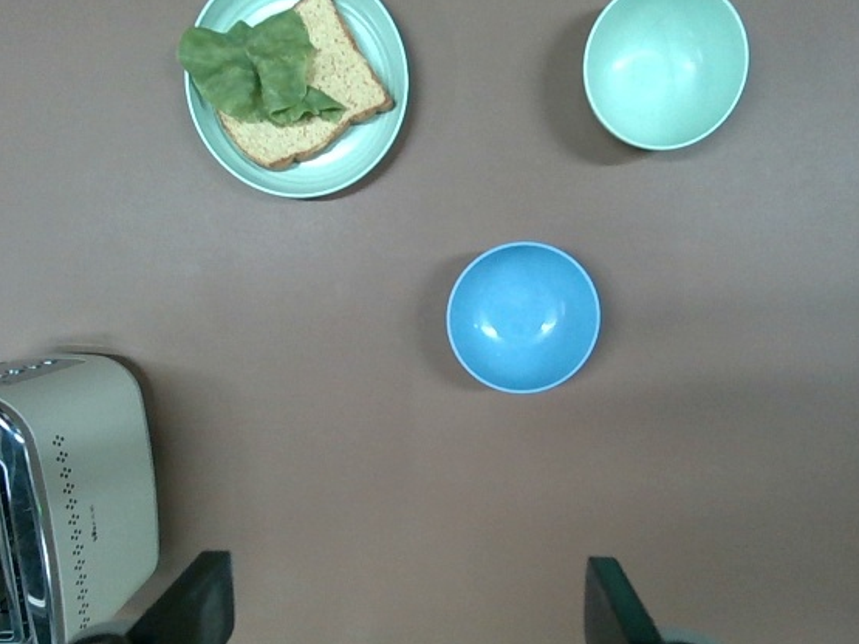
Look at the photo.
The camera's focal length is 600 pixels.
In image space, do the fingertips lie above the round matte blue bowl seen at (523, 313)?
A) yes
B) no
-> B
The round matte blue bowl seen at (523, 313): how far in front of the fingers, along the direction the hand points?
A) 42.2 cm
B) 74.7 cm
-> A
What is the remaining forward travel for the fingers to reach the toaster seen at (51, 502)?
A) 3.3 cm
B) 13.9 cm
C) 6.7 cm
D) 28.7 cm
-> D
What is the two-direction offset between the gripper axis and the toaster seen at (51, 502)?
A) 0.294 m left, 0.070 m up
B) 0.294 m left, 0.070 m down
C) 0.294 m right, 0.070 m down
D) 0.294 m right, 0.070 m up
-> B
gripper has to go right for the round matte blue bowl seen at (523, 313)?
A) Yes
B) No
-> A
